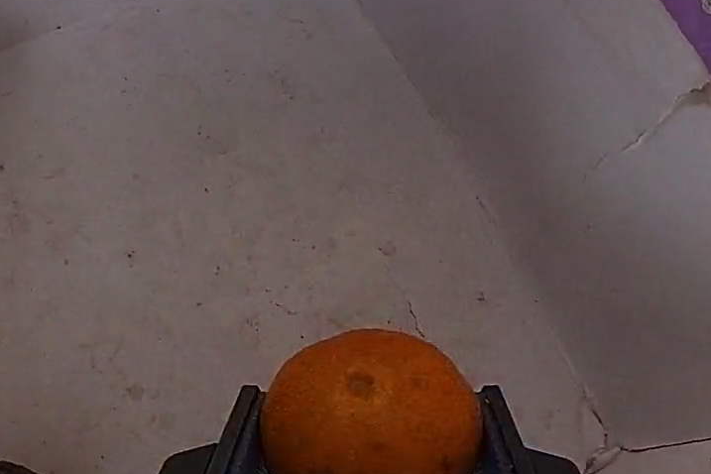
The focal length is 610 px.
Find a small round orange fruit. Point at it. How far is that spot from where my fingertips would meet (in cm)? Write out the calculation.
Where the fingertips would meet: at (373, 424), depth ≈ 12.9 cm
Small round orange fruit: at (366, 417), depth ≈ 9.8 cm
Forward = object depth − fingertip depth = 9.8 − 12.9 = -3.1 cm
Right of the fingertips ≈ -0.1 cm
Down from the fingertips ≈ -1.0 cm
Total distance = √(forward² + right² + down²) = √((-3.1)² + (-0.1)² + (-1.0)²) = 3.3 cm
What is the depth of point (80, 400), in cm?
17.2
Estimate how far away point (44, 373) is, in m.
0.17
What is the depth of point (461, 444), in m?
0.10
